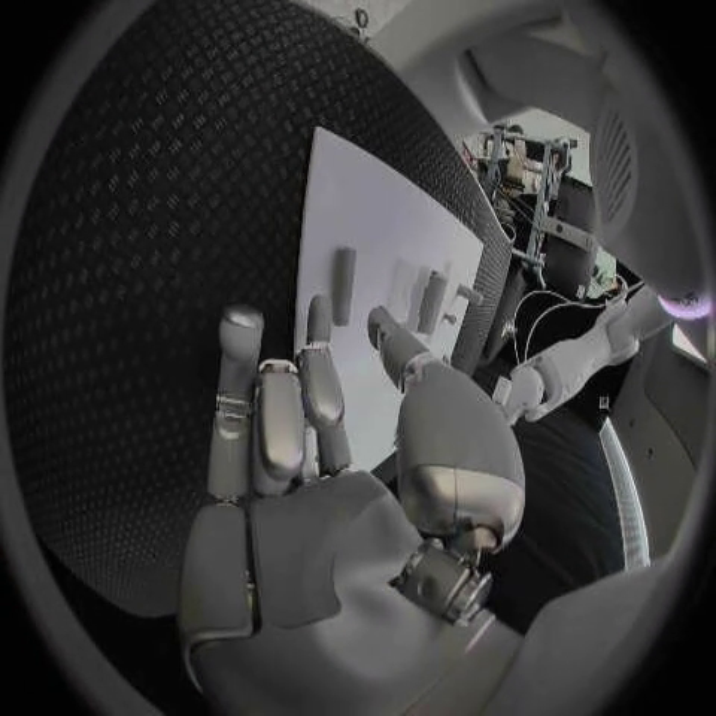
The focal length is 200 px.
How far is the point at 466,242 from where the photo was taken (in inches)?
11.02

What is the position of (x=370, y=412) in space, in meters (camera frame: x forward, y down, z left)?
(0.279, 0.062, -0.025)

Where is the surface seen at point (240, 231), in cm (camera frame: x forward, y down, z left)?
(10.3, -6.2, 6.9)

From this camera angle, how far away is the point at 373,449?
343 mm

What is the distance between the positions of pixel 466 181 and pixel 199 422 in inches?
15.50

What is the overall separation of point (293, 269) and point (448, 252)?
0.729 feet

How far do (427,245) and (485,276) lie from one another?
323 millimetres

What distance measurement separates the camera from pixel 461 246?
0.273 metres

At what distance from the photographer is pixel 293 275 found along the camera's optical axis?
13.7 centimetres

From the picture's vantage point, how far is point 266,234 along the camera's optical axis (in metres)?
0.114

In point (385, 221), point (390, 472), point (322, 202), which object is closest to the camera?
point (322, 202)

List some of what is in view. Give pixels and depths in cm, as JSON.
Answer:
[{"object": "board", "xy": [366, 217], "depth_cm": 15.1}]

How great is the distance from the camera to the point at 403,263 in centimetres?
20.0

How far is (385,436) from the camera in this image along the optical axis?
1.152ft

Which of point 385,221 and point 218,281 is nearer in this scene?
point 218,281

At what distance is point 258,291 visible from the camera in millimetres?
126

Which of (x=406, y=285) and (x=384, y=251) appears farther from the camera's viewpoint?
(x=406, y=285)

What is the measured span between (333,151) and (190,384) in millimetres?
165
